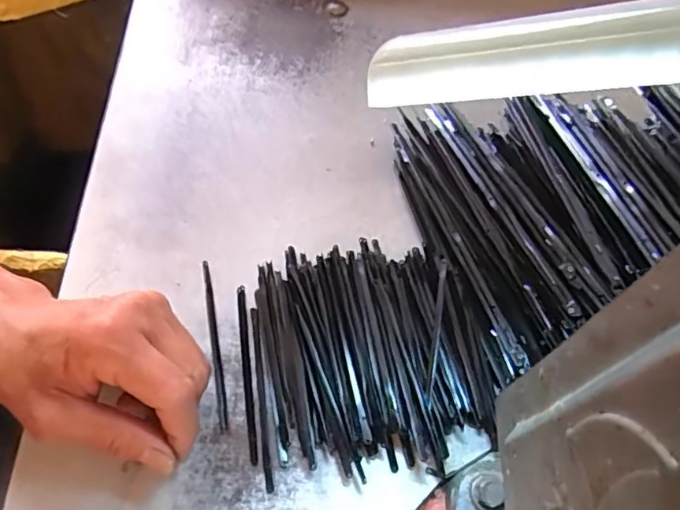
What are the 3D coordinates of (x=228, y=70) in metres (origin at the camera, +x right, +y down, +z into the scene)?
(-0.080, -0.133, 0.412)

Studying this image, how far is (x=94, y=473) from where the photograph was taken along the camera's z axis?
276 millimetres

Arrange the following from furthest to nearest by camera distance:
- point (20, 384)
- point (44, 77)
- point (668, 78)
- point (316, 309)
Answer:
point (44, 77)
point (316, 309)
point (20, 384)
point (668, 78)

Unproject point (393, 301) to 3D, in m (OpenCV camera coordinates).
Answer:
(0.030, 0.026, 0.309)

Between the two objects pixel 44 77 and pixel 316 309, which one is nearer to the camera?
pixel 316 309

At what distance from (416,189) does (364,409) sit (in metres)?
0.15

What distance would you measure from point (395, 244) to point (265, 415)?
12.6cm

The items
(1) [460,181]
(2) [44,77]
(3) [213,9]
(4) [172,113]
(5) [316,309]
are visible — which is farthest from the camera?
(2) [44,77]

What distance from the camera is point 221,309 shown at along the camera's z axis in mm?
320

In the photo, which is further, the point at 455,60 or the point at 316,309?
the point at 316,309

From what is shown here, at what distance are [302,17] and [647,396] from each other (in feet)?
1.38

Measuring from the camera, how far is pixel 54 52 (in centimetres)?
71.0

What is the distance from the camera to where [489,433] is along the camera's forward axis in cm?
28.6

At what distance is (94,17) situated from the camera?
0.67m

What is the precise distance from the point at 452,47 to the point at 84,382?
209 millimetres

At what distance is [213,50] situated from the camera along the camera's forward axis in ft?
1.38

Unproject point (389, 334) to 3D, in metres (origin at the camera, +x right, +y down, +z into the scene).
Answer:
(0.027, 0.044, 0.299)

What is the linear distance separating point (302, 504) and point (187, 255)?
0.517 feet

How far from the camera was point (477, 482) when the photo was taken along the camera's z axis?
244 mm

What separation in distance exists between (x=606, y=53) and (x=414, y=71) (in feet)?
0.14

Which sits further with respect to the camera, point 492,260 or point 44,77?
point 44,77

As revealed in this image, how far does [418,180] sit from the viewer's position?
355 millimetres

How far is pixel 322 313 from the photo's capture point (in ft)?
0.99
